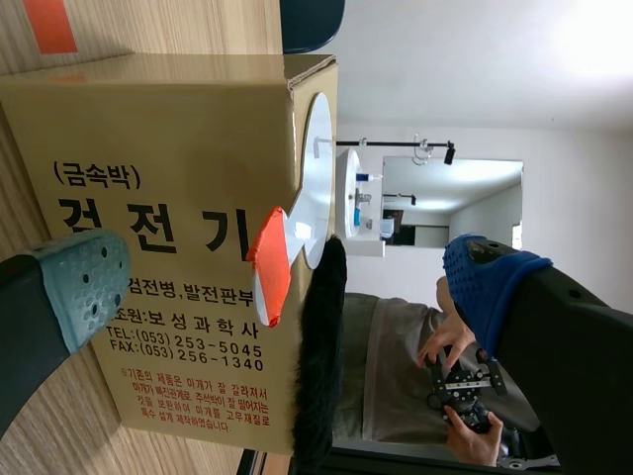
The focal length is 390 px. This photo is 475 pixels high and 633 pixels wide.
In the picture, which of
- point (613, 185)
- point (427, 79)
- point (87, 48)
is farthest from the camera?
point (613, 185)

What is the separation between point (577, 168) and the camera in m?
2.34

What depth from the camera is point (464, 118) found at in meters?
2.31

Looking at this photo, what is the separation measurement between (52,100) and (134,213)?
4.4 centimetres

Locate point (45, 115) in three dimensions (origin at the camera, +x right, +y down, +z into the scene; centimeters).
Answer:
(-9.2, -4.0, 12.7)

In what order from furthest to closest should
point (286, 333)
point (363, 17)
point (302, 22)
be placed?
1. point (363, 17)
2. point (302, 22)
3. point (286, 333)

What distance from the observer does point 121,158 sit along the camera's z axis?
131 mm

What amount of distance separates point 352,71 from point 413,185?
1.10 meters

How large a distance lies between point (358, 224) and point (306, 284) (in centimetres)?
242.1

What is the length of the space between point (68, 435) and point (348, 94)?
2145mm

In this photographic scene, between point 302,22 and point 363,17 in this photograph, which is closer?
point 302,22

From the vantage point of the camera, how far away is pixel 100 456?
203mm

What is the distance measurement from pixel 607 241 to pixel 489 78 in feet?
4.25

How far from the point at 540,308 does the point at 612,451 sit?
26mm

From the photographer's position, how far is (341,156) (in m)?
2.25

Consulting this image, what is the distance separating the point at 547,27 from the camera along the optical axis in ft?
4.76

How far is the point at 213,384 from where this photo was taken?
177mm

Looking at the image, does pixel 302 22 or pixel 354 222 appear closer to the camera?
pixel 302 22

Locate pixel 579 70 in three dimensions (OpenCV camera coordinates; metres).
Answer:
(1.157, -0.741, 1.719)

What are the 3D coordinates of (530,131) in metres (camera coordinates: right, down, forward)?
(1.295, -0.646, 2.383)

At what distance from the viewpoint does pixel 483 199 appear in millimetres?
2738

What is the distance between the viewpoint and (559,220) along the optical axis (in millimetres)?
2348

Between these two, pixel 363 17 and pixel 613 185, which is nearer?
pixel 363 17
